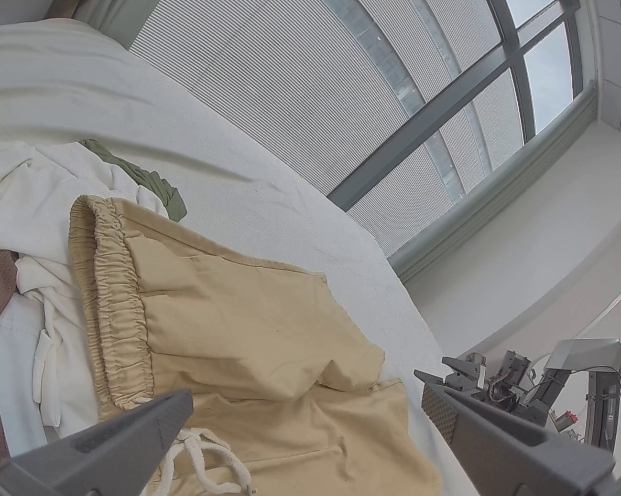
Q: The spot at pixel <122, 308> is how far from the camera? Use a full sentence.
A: The z-distance from the camera to the spot at pixel <122, 308> is 124 mm.
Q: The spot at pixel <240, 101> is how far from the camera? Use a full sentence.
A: The z-distance from the camera to the spot at pixel <240, 101> is 1040 mm.
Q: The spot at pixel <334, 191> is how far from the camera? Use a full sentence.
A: The z-distance from the camera to the spot at pixel <334, 191> is 1580 mm.
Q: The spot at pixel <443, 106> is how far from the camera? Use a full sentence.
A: The z-distance from the camera to the spot at pixel <443, 106> is 1252 mm.
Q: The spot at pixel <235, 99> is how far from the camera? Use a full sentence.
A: The z-distance from the camera to the spot at pixel <235, 99> is 1024 mm.
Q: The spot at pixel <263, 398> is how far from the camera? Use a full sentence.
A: The z-distance from the camera to the spot at pixel <263, 398> is 183 mm.
